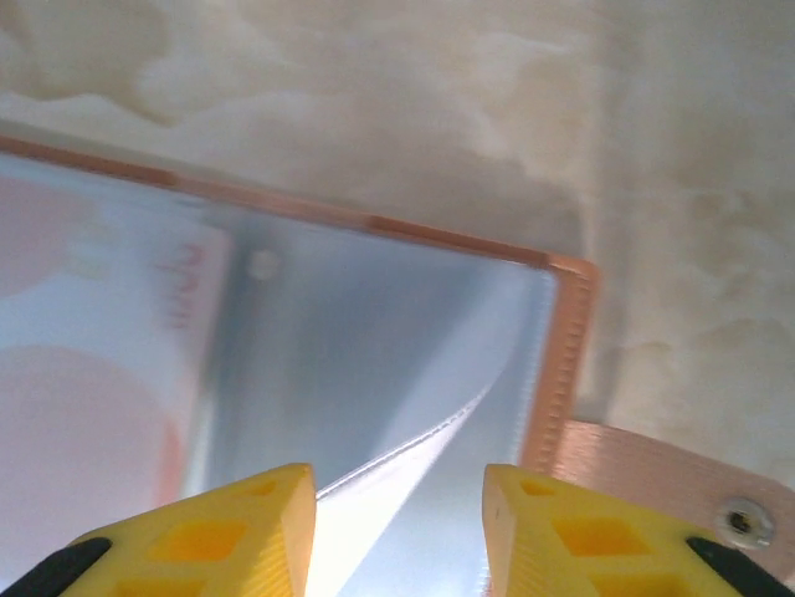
Does the ray from the fingers go within 0.05 meters of the red credit card near (87, 387)? (yes/no)

no

Does the ray from the fingers go within 0.019 meters of the card holder near (559, 361)? (yes/no)

no

Does the ray from the fingers go within 0.044 meters of the snap near (744, 520)? (yes/no)

no

How much more forward travel do the fingers need to be level with the snap near (744, 520)? (Unit: metres)

0.024 meters

